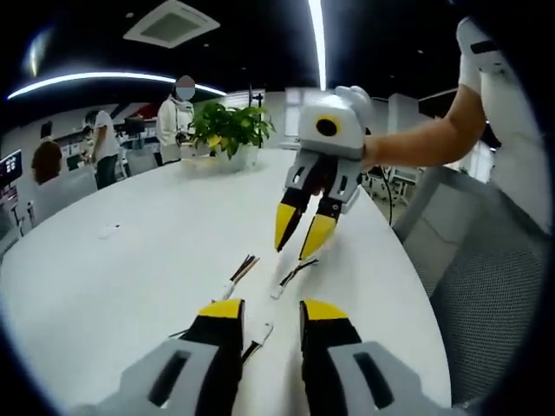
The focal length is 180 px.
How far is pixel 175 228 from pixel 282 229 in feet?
0.80

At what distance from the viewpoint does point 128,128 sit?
2.65 metres

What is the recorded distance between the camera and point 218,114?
0.63m

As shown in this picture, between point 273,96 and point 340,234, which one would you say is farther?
point 273,96

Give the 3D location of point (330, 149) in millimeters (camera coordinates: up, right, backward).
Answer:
(77, 64, -195)

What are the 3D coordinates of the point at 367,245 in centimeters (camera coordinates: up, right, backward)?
(-5.1, 15.8, -28.3)

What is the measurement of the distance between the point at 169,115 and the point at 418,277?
1760 mm

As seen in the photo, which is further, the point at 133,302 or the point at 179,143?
the point at 179,143

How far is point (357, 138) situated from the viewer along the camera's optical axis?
0.17m

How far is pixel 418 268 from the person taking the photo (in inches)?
9.35

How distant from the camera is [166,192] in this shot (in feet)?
1.71

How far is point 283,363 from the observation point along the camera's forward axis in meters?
0.12

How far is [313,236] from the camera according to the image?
0.17 metres

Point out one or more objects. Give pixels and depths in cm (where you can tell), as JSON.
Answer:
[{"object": "small white plug", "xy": [261, 331], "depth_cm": 14.7}, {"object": "white table", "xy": [131, 261], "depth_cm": 21.7}, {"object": "white connector", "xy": [277, 288], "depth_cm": 20.2}, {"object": "potted plant", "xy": [231, 131], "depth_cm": 66.1}, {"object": "grey mesh chair", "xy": [494, 295]}]

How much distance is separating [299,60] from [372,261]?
4.50 meters

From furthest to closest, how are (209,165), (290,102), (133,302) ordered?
(290,102), (209,165), (133,302)

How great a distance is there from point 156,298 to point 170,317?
0.04 meters

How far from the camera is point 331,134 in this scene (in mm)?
174
